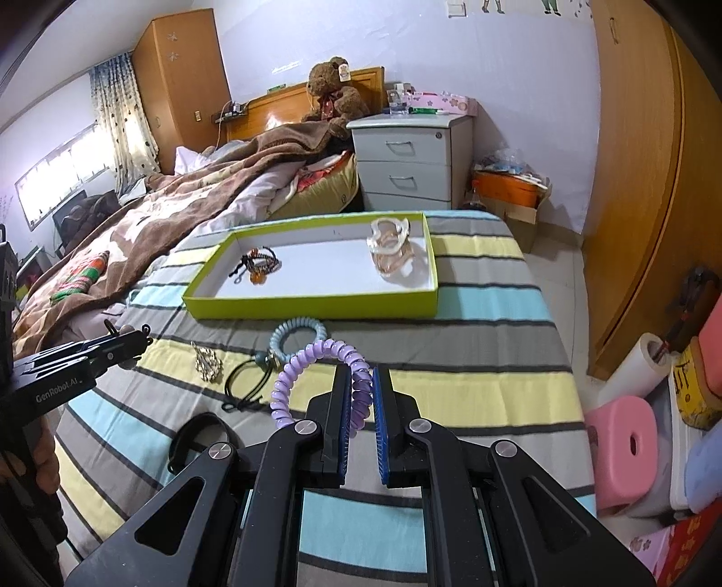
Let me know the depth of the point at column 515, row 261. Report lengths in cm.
29.0 centimetres

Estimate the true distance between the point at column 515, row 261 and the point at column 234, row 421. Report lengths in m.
0.335 metres

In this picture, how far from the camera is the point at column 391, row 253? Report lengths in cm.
27.0 centimetres

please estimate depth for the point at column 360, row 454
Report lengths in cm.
16.8 centimetres

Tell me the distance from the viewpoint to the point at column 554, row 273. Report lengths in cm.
98.2 centimetres

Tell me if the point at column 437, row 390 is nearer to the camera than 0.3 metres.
yes

